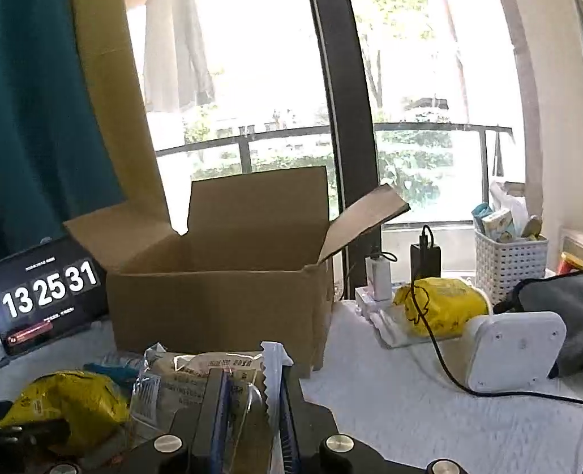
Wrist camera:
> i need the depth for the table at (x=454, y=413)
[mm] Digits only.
285
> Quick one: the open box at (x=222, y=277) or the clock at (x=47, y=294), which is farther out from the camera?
clock
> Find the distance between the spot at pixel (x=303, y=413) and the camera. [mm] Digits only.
86
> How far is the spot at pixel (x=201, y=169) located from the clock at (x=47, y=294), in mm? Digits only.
1603
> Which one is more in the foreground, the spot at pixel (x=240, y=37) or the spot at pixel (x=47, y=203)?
spot at pixel (x=47, y=203)
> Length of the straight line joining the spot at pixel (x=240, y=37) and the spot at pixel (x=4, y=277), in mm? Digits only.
1365
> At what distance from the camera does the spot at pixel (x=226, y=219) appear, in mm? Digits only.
625
